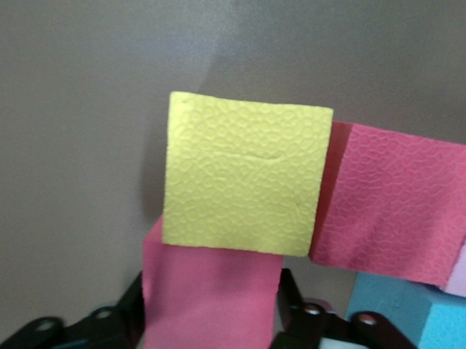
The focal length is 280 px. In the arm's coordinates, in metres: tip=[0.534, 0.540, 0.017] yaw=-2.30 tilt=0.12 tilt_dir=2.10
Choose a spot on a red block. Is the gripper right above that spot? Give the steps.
Red block: pixel (385, 211)
Going straight down, the gripper lands at: (216, 278)
Offset right in the picture ≈ 0.073 m
Offset up in the picture ≈ 0.055 m
Picture right, in the arm's axes = (cos(yaw), sin(yaw)) = (cos(-2.30), sin(-2.30)) = (-0.666, -0.746)
Picture up, in the arm's axes = (-sin(yaw), cos(yaw)) = (0.746, -0.666)
Move = offset right × picture right + offset up × picture up = 0.073 × (-0.666, -0.746) + 0.055 × (0.746, -0.666) = (-0.008, -0.091) m
New position = tip + move = (0.534, 0.540) + (-0.008, -0.091) = (0.526, 0.449) m
Distance to move = √((-0.008)² + (-0.091)²) = 0.091 m
Lined up (within 0.02 m)? 0.091 ≥ 0.02, so no
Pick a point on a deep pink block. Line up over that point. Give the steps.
Deep pink block: pixel (211, 298)
Going straight down, the gripper lands at: (216, 278)
Offset right in the picture ≈ 0.002 m
Offset up in the picture ≈ 0.015 m (measured in the arm's xy plane; from this camera angle, the point appears below the landing spot)
Picture right, in the arm's axes = (cos(yaw), sin(yaw)) = (cos(-2.30), sin(-2.30)) = (-0.666, -0.746)
Picture up, in the arm's axes = (-sin(yaw), cos(yaw)) = (0.746, -0.666)
Move = offset right × picture right + offset up × picture up = 0.002 × (-0.666, -0.746) + 0.015 × (0.746, -0.666) = (0.010, -0.011) m
New position = tip + move = (0.534, 0.540) + (0.010, -0.011) = (0.544, 0.529) m
Distance to move = √(0.010² + (-0.011)²) = 0.015 m
Lined up before the move (within 0.02 m)? 0.015 < 0.02, so yes
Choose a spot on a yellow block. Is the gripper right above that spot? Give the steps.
Yellow block: pixel (244, 189)
Going straight down, the gripper lands at: (216, 278)
Offset right in the picture ≈ 0.016 m
Offset up in the picture ≈ 0.066 m
Picture right, in the arm's axes = (cos(yaw), sin(yaw)) = (cos(-2.30), sin(-2.30)) = (-0.666, -0.746)
Picture up, in the arm's axes = (-sin(yaw), cos(yaw)) = (0.746, -0.666)
Move = offset right × picture right + offset up × picture up = 0.016 × (-0.666, -0.746) + 0.066 × (0.746, -0.666) = (0.039, -0.056) m
New position = tip + move = (0.534, 0.540) + (0.039, -0.056) = (0.573, 0.484) m
Distance to move = √(0.039² + (-0.056)²) = 0.068 m
Lined up (within 0.02 m)? 0.068 ≥ 0.02, so no
